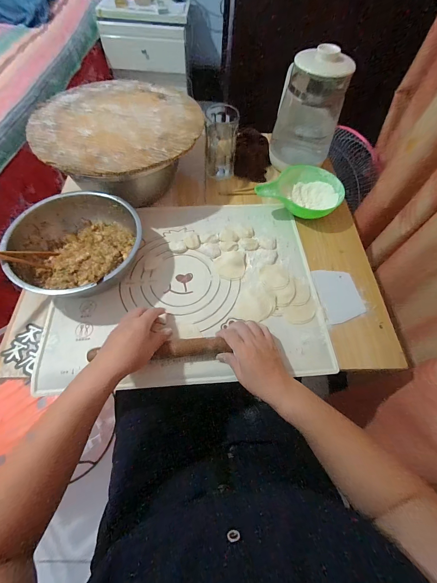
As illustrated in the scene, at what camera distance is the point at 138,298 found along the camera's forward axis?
490mm

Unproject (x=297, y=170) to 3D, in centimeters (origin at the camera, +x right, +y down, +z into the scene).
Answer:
(18.4, -28.2, 60.9)

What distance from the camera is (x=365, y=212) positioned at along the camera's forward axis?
76.7 cm

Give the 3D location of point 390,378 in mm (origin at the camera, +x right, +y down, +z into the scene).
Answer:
(344, 175, 522)

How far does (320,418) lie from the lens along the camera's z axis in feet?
1.18

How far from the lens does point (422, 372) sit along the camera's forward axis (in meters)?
0.47

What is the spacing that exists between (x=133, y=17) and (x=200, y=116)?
1353 millimetres

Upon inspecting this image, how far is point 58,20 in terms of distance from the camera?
1235mm

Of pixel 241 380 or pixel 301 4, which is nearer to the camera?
pixel 241 380

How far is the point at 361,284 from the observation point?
53.7cm

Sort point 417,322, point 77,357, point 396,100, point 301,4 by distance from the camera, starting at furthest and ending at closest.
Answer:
point 301,4 > point 396,100 > point 417,322 > point 77,357

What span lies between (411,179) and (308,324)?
457 mm

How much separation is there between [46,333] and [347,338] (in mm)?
536

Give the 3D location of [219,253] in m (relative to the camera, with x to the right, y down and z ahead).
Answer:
(0.001, -0.078, 0.542)

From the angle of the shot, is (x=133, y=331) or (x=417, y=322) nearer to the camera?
(x=133, y=331)

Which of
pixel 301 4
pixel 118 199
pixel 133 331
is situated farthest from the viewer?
pixel 301 4

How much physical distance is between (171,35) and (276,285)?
5.343ft

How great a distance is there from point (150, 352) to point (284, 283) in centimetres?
28.6

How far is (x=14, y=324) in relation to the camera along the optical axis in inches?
18.19

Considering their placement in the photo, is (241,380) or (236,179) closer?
(241,380)

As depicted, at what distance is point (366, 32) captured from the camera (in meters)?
0.78

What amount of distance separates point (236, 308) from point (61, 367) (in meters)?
0.31

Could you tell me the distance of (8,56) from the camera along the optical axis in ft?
3.38
